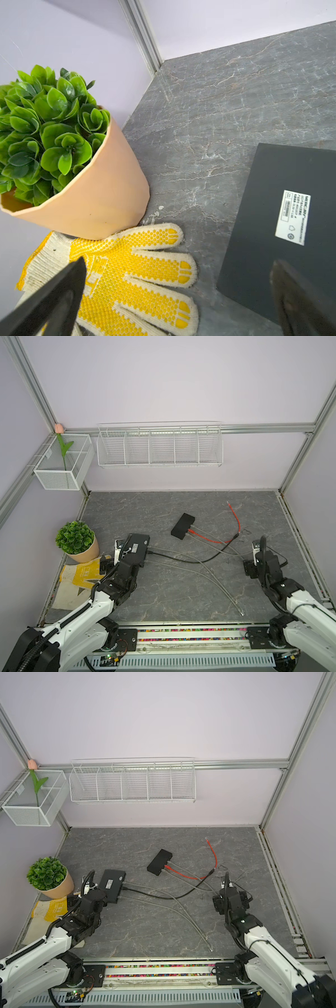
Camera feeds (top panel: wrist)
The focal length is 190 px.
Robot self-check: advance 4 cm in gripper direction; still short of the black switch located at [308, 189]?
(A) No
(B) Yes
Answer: B
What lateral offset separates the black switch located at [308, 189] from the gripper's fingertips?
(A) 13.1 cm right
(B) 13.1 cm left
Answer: A
